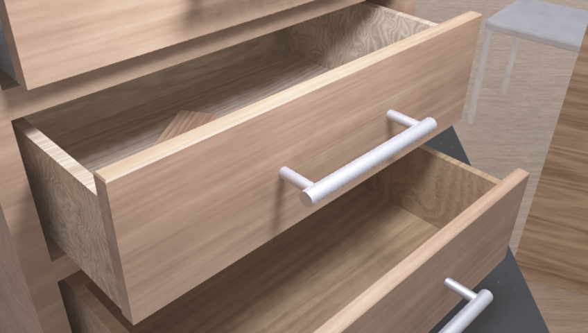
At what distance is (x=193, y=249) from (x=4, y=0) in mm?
163

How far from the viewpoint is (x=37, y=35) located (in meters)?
0.295

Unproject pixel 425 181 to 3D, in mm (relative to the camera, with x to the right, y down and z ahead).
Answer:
(131, 15, 583)

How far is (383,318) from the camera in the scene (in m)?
0.400

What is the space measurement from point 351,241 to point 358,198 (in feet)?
0.232

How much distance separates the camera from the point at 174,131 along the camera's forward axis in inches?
18.53

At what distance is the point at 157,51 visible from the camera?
36.6cm

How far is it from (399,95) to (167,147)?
0.203 m

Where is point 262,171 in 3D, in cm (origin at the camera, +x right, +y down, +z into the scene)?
(-1.9, 0.3, 35.6)

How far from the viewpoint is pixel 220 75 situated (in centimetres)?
60.2

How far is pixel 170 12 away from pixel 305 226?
0.303 meters

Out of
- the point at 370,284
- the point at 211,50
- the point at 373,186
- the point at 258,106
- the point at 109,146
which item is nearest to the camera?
the point at 258,106

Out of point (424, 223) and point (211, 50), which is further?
point (424, 223)

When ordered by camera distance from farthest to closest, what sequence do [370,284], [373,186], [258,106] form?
[373,186], [370,284], [258,106]

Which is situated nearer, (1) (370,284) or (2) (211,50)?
(2) (211,50)

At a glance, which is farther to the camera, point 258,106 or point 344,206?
point 344,206

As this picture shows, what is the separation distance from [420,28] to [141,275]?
1.093ft

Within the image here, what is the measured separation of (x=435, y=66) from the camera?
45.9 cm

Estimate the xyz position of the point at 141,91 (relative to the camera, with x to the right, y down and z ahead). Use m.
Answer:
(-0.142, -0.070, 0.539)

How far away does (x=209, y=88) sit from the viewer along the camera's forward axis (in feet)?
1.890

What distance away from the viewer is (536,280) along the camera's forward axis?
176.3 centimetres

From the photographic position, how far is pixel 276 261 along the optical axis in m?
0.550

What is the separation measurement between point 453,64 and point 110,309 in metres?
0.354
